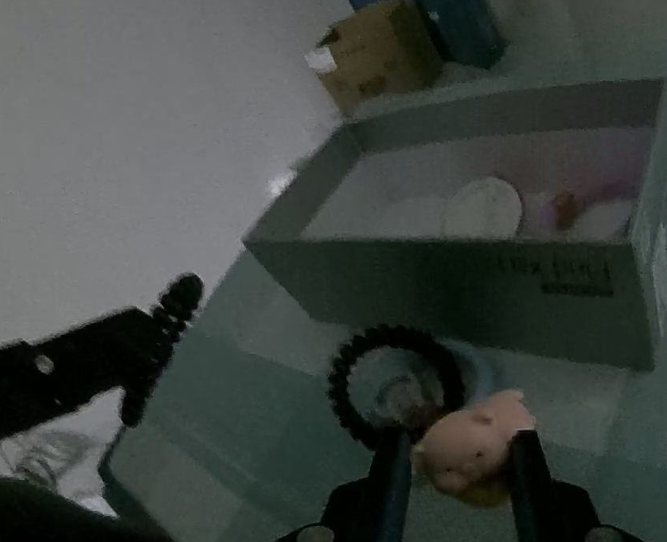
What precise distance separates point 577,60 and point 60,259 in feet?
4.136

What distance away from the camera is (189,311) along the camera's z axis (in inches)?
5.99

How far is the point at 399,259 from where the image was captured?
0.535ft

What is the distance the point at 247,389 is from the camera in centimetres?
24.9

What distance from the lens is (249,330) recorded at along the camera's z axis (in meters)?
0.284

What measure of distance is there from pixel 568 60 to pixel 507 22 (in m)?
0.317

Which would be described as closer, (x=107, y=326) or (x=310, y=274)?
(x=107, y=326)

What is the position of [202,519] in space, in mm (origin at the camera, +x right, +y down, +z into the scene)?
(-68, 112, 206)

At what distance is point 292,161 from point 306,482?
1072mm

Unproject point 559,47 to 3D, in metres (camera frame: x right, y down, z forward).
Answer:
(0.585, -0.642, 1.165)

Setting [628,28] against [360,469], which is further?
[628,28]

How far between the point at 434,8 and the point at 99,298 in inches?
39.96

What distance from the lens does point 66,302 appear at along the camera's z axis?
87.7 cm

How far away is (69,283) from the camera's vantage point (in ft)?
2.885

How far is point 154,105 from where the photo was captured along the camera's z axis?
0.951 m

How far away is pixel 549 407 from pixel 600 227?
8.3cm

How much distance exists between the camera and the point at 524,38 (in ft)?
4.316

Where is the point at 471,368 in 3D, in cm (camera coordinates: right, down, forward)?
(4.8, 3.5, 16.7)

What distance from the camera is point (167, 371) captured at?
0.311 meters

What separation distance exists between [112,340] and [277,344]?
13.2 centimetres

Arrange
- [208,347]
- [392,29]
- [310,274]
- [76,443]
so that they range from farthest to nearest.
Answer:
[392,29] > [76,443] > [208,347] > [310,274]

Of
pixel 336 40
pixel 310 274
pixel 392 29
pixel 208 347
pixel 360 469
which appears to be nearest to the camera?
pixel 360 469

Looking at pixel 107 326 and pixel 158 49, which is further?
pixel 158 49
